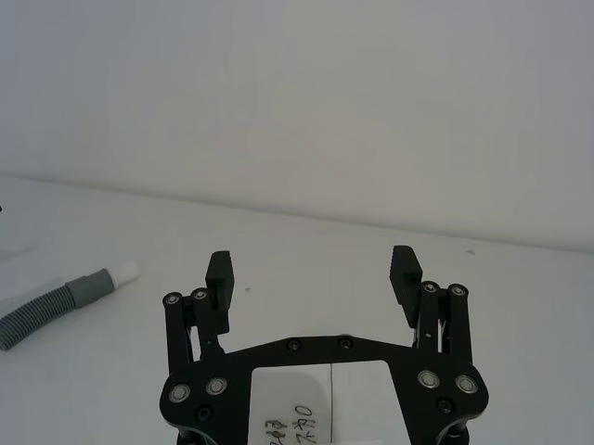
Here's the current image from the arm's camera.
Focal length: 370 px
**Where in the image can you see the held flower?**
I can't spot any held flower.

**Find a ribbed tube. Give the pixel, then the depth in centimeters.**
56,306, 32.8 cm

